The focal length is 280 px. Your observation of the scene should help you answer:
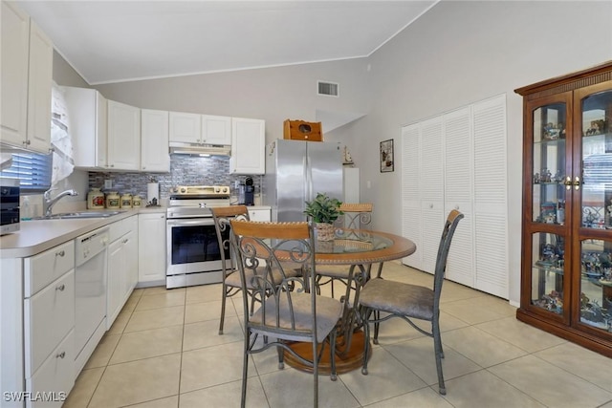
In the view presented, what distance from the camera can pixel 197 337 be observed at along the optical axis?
2137 mm

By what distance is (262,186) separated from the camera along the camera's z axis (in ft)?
14.0

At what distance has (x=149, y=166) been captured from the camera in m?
3.53

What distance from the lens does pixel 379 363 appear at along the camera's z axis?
5.90ft

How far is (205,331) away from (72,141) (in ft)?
7.49

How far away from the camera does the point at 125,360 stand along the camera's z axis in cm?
183

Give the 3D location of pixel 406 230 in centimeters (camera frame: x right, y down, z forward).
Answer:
(146, 39, 410)

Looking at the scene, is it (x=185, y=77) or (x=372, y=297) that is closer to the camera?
(x=372, y=297)

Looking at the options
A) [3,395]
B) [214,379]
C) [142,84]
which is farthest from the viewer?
[142,84]

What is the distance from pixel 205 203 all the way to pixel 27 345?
8.77 feet

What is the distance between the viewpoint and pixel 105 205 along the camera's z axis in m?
3.44

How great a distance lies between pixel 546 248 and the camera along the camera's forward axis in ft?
7.51

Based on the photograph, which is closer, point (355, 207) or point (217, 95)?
point (355, 207)

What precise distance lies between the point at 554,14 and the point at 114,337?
4377 millimetres

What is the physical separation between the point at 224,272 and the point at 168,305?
98 centimetres

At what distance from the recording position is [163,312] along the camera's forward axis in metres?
2.58

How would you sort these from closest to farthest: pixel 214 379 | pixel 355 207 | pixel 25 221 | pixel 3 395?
pixel 3 395
pixel 214 379
pixel 25 221
pixel 355 207

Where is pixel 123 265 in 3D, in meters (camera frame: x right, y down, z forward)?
(-1.63, 0.55, 2.54)

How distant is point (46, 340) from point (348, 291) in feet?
4.97

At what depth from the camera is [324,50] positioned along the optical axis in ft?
13.9

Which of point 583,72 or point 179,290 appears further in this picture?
point 179,290

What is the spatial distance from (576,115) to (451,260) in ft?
6.35

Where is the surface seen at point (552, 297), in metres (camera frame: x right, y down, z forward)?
(1.94, 0.74, 2.23)
